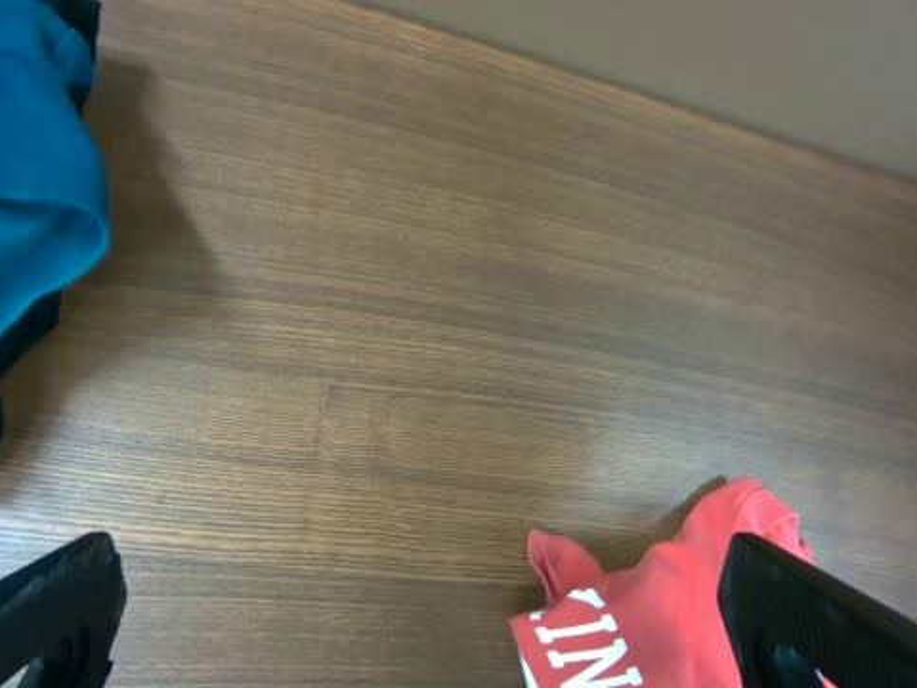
### offset fingertips→the red cloth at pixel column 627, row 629, gripper frame, all three axes
Roughly is fine. Say it as you would aloud.
Four inches to the right, eight inches down and six inches forward

